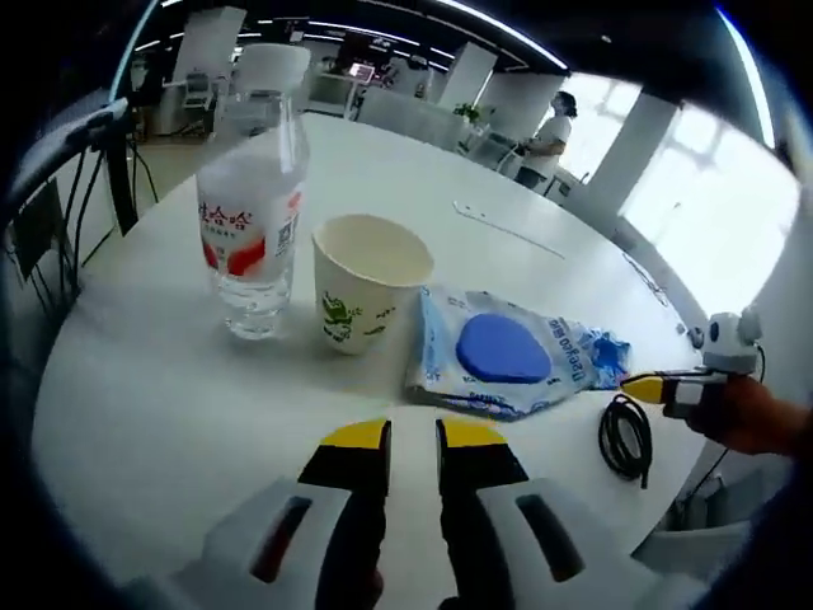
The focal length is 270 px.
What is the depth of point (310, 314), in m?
0.201
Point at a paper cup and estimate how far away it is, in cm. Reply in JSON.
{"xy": [371, 261], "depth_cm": 18.2}
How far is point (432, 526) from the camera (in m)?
0.122
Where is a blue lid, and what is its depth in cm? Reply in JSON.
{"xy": [498, 350], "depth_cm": 23.5}
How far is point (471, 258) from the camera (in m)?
0.359
